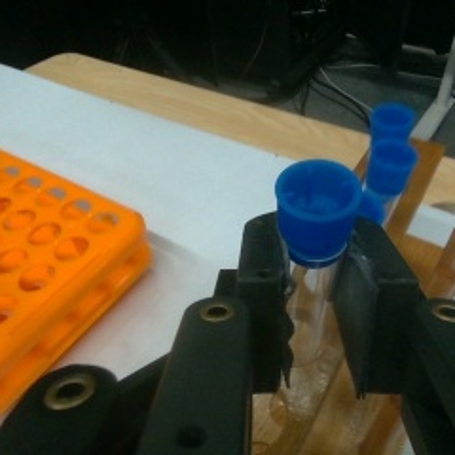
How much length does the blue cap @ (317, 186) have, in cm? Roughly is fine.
About 2 cm, I think.
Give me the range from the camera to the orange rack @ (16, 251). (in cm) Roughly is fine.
Close to 22 cm.
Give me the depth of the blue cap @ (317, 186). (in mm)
The depth is 73 mm.
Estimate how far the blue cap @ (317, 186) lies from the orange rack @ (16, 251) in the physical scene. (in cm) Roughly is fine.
Roughly 21 cm.
